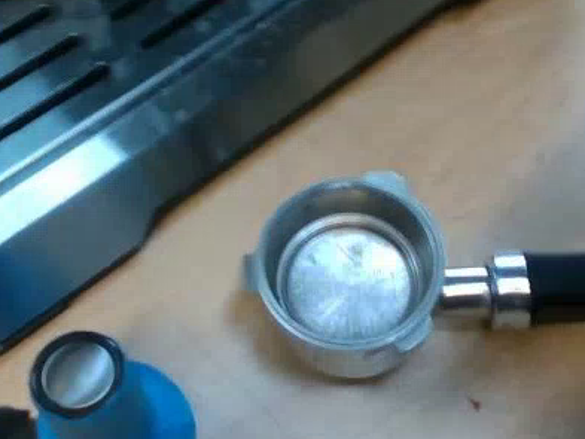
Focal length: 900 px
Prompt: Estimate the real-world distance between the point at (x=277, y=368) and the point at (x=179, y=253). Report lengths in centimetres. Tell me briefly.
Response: The point at (x=277, y=368) and the point at (x=179, y=253) are 5.6 centimetres apart.

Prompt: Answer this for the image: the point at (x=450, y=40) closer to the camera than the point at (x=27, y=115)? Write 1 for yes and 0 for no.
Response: 0

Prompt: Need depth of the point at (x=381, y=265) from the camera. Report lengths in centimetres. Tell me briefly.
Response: The distance between the lens and the point at (x=381, y=265) is 29.5 centimetres.

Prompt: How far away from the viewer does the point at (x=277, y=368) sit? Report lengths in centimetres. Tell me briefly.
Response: From where the picture was taken, the point at (x=277, y=368) is about 30.4 centimetres away.

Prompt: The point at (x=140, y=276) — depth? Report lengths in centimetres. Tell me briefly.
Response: The depth of the point at (x=140, y=276) is 31.9 centimetres.

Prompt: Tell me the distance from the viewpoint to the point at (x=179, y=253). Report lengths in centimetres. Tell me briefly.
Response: The point at (x=179, y=253) appears at a camera distance of 32.4 centimetres.

